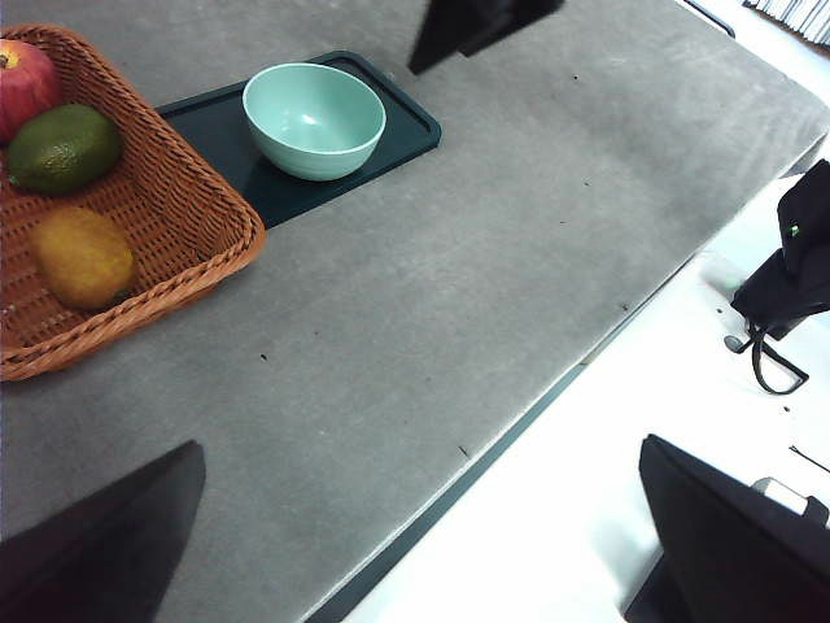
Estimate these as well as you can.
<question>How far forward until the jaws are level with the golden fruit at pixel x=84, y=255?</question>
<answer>Around 255 mm forward.</answer>
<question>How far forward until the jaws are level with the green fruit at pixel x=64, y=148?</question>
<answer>Around 325 mm forward.</answer>
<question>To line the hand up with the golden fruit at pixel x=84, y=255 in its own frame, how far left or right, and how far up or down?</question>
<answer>In gripper coordinates, pointing the fingers straight at the golden fruit at pixel x=84, y=255 calls for a shift of 214 mm to the left and 25 mm down.</answer>
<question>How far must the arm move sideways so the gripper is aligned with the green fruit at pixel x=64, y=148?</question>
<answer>About 255 mm to the left, I think.</answer>
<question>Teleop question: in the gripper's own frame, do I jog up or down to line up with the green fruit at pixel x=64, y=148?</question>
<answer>To aim directly at the green fruit at pixel x=64, y=148, the end effector must shift, in its own frame, up.</answer>
